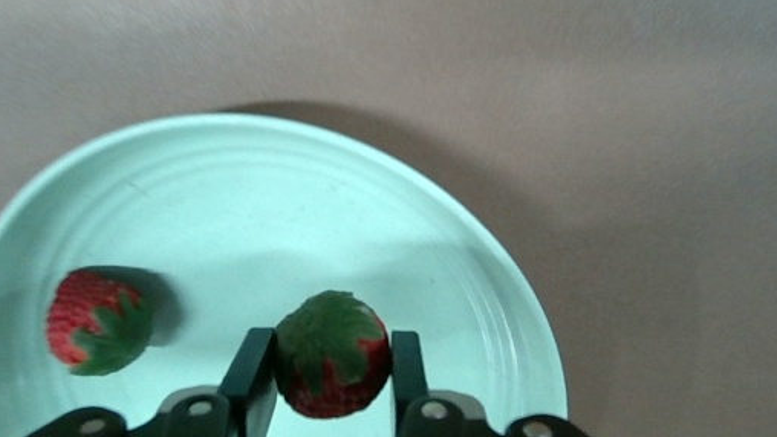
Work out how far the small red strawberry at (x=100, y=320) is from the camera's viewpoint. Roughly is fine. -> 7 in
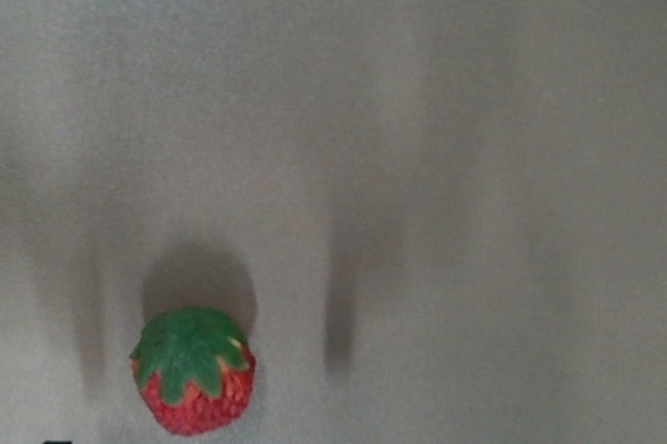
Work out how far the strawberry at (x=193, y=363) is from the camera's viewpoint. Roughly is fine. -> 6 in
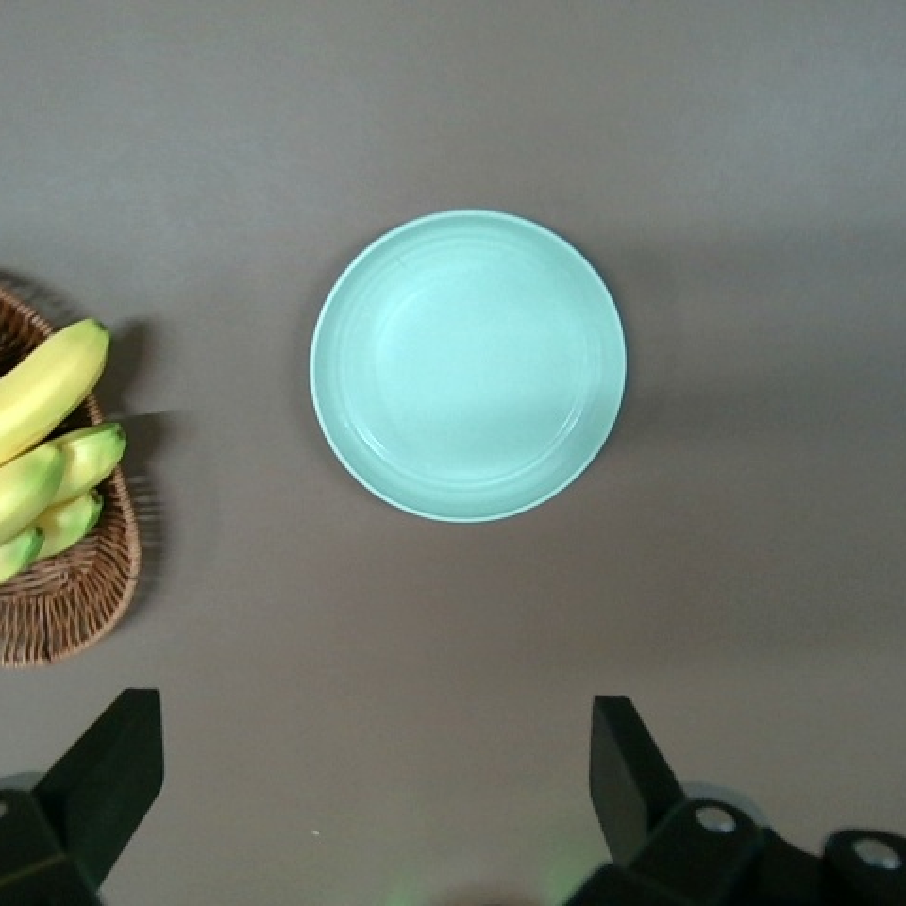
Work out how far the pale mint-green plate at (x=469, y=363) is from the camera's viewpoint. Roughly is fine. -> 19 in
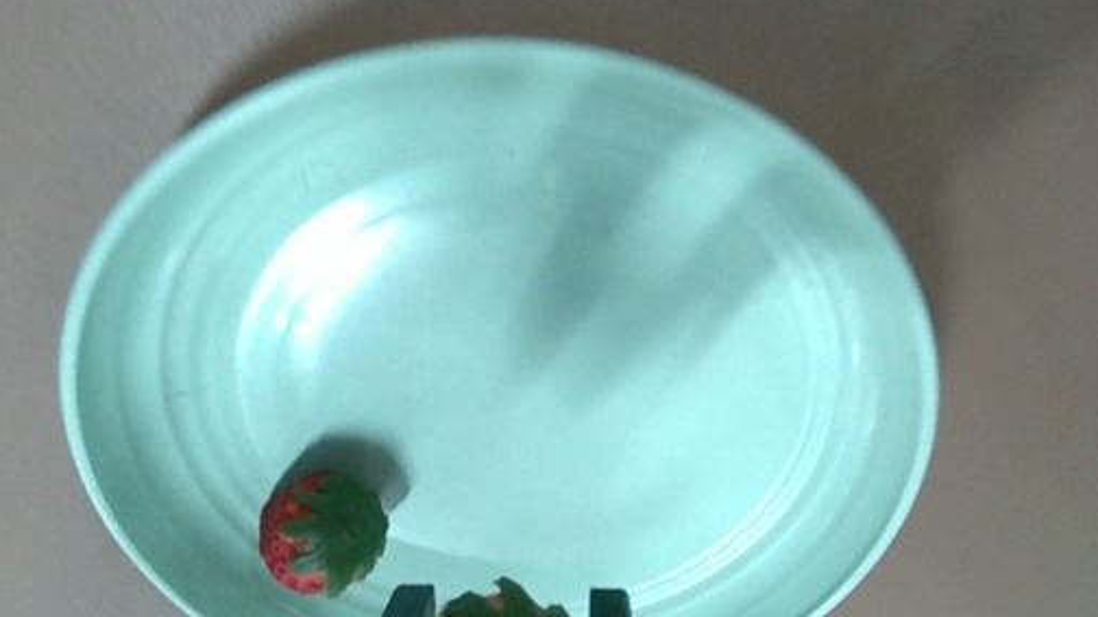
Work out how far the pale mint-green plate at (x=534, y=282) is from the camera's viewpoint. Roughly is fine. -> 8 in
